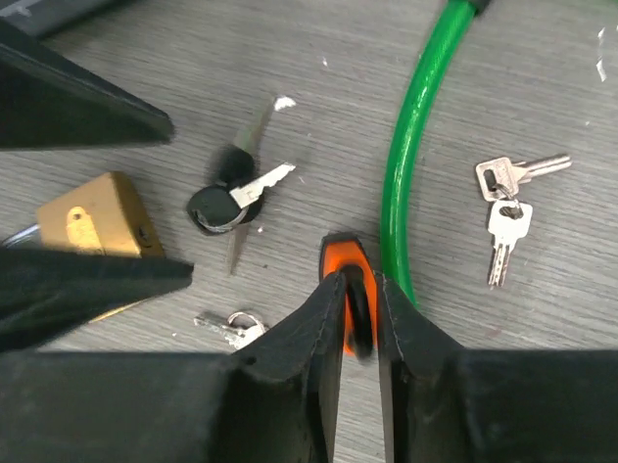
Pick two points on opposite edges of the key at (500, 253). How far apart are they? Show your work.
Actual size ≈ 4.1 cm
Opposite edges: (491, 287), (515, 201)
Size in pixels = √((515 − 491)² + (287 − 201)²) = 89 px
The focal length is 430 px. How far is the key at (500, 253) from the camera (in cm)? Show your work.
Distance = focal length × actual size ÷ size in pixels = 430 × 4.1 ÷ 89 = 19.8 cm
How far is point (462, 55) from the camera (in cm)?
18.8
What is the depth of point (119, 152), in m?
0.22
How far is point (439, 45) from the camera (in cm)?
17.7
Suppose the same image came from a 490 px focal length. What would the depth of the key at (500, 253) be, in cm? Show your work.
Distance = focal length × actual size ÷ size in pixels = 490 × 4.1 ÷ 89 = 22.6 cm
